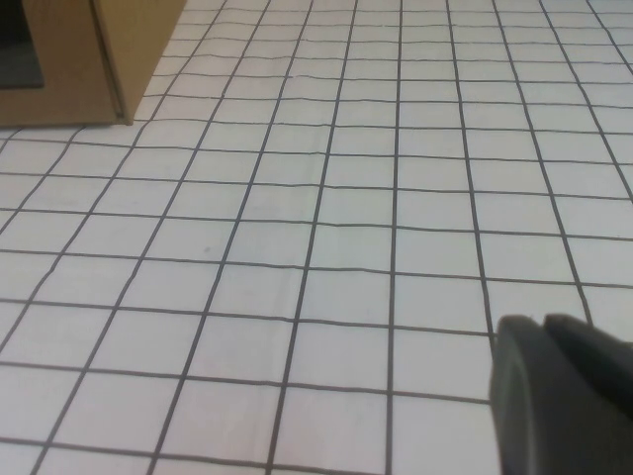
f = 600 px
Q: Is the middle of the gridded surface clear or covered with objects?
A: The middle of the surface is clear, with nothing resting on it.
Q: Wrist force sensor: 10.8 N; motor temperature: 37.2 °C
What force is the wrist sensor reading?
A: 10.8 N
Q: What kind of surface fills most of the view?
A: It is a pale, flat surface marked with a grid of dark lines.
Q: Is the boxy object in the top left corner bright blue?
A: No, the boxy object in the top left corner is brown.
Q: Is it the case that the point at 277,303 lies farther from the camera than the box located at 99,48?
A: No.
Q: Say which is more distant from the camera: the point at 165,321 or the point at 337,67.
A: The point at 337,67.
